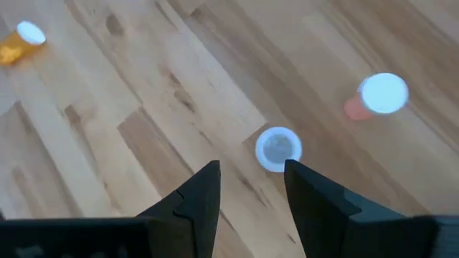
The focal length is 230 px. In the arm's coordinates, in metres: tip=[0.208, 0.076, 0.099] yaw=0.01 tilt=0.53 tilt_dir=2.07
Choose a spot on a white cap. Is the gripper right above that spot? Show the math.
White cap: pixel (383, 89)
Spot straight below the gripper: (276, 161)
Gap right in the picture: about 0.072 m
Gap up in the picture: about 0.048 m
Picture right, in the arm's axes = (cos(yaw), sin(yaw)) = (cos(0.01), sin(0.01)) = (1.000, 0.010)
Picture up, in the arm's axes = (-sin(yaw), cos(yaw)) = (-0.010, 1.000)
Move = gap right * picture right + gap up * picture up = 0.072 * (1.000, 0.010) + 0.048 * (-0.010, 1.000) = (0.072, 0.049) m
New position = tip + move = (0.208, 0.076) + (0.072, 0.049) = (0.280, 0.125) m
Distance to move = sqrt(0.072^2 + 0.049^2) = 0.087 m
Lined up (within 0.02 m)? 0.087 >= 0.02, so no
